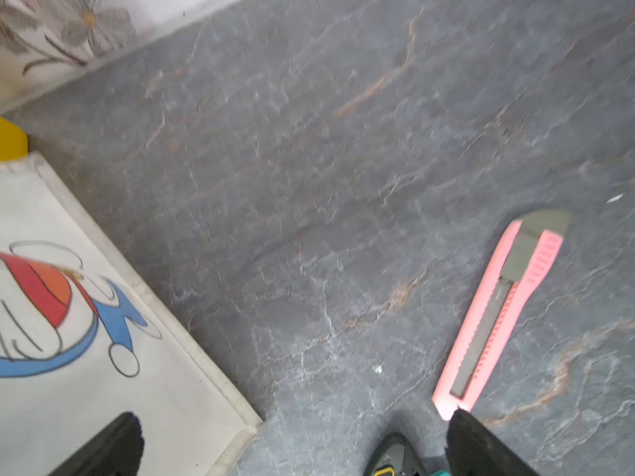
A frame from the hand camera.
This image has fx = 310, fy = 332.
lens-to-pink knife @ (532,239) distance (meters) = 0.217
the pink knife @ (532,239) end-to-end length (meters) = 0.161
